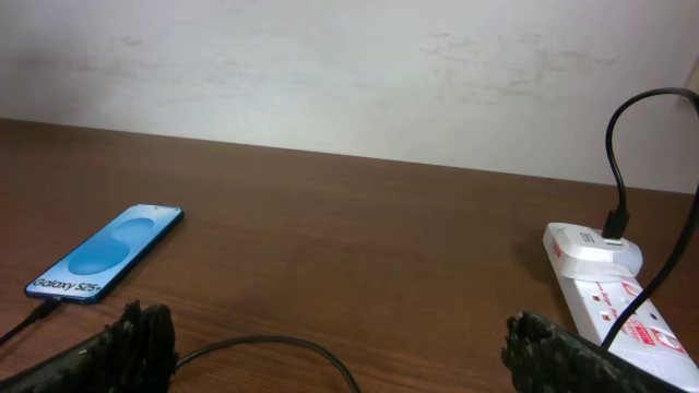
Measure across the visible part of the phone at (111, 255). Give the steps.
Real span ≈ 15.6 cm
Edges: (57, 297), (175, 207)
Span in the image = √((175 − 57)² + (297 − 207)²) = 148 px
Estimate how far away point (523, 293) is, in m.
0.349
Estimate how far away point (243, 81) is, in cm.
62.0
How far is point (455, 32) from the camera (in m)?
0.514
